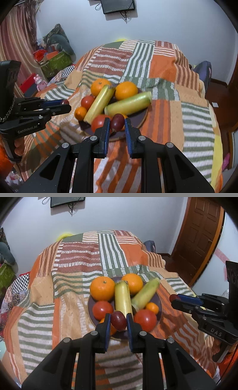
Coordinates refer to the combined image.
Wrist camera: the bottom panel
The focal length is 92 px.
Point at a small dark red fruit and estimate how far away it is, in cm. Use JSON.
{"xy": [118, 320], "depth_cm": 10.9}
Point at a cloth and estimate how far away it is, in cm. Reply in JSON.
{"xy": [77, 259], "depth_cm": 30.7}
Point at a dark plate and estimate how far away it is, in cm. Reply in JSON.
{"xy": [160, 307], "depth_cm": 22.0}
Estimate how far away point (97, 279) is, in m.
0.217
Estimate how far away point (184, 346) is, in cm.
14.7
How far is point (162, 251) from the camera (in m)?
1.749
